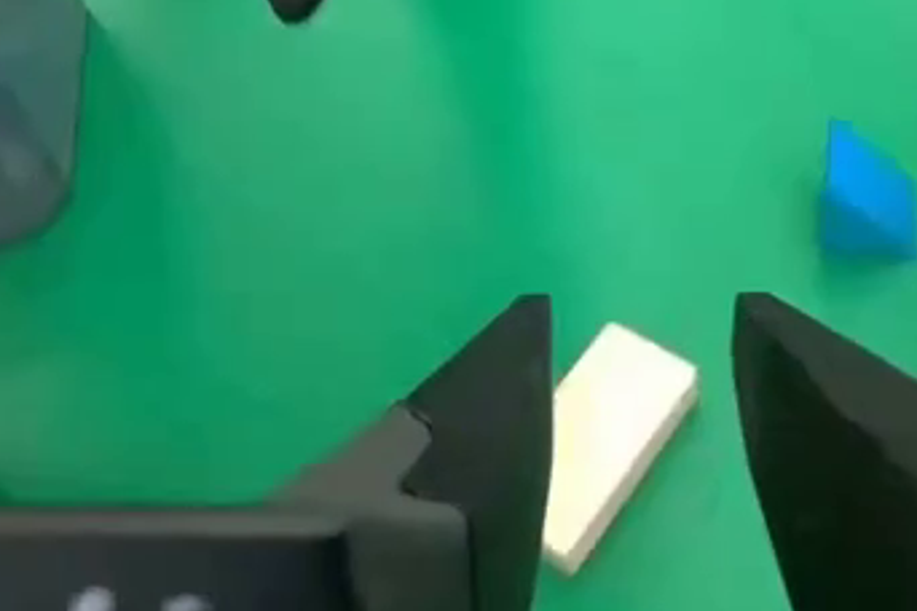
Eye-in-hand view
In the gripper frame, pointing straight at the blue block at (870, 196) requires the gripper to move down.
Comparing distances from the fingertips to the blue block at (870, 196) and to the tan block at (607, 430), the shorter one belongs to the tan block.
